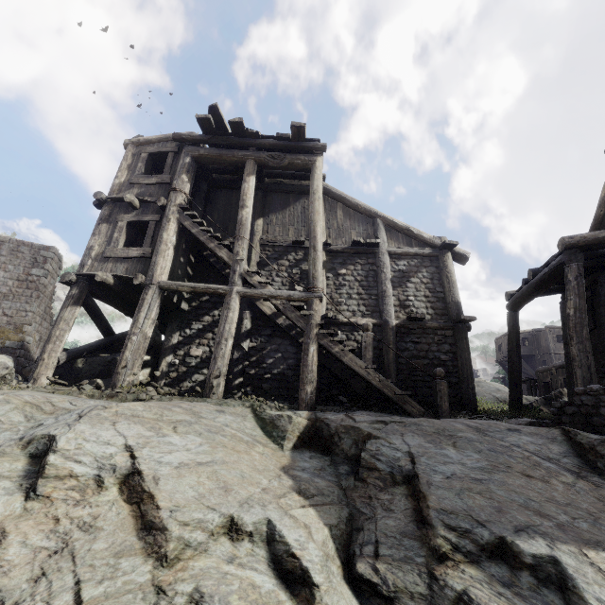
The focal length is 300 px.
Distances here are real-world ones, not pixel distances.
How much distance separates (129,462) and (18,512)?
1.03 metres

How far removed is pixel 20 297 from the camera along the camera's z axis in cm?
1686

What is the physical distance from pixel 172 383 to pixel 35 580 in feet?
24.2

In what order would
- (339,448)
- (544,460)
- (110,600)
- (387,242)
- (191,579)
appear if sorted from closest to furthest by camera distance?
1. (110,600)
2. (191,579)
3. (544,460)
4. (339,448)
5. (387,242)

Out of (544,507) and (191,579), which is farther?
(544,507)

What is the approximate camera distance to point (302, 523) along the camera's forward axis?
3.77 meters

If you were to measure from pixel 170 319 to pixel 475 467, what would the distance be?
954cm

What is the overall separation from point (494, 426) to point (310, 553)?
396 cm

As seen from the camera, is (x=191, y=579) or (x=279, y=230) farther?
(x=279, y=230)

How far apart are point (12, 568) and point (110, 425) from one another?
5.30 feet

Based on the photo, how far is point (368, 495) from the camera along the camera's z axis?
469cm

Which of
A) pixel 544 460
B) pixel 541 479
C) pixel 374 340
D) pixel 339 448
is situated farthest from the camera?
pixel 374 340

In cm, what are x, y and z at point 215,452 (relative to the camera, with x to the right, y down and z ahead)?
(-129, 220, 445)

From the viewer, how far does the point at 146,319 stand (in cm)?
825

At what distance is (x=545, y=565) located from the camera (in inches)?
120

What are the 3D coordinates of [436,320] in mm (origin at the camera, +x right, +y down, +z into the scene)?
(4660, 642, 10539)

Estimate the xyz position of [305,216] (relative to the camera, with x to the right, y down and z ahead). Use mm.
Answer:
(133, -3429, 12125)

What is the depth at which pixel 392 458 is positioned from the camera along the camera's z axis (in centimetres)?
496

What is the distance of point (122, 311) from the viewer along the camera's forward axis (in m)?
11.2

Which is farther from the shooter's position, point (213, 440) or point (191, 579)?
point (213, 440)

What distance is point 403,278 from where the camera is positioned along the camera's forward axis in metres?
11.2

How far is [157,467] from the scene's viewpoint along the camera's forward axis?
12.4ft

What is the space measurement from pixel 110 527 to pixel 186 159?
1026 cm
